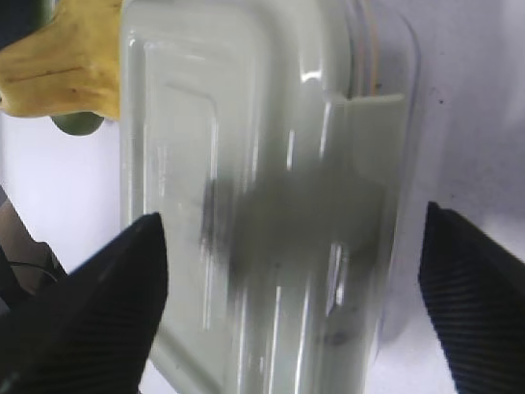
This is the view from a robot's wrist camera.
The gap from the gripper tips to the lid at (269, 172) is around 2.9 cm.
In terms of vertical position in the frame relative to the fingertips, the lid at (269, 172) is further up.
